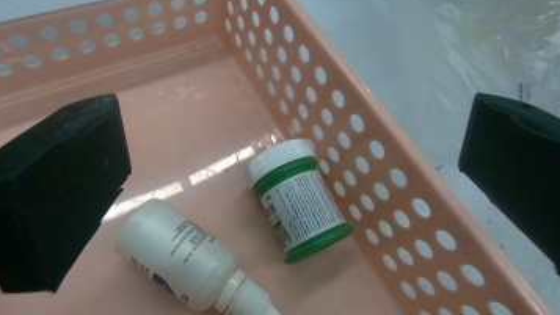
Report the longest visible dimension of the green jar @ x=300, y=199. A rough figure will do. 6 centimeters.
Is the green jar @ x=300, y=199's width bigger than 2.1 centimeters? Yes.
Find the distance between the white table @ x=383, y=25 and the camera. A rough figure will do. 29 centimeters.
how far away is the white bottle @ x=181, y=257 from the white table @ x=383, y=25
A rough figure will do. 24 centimeters.
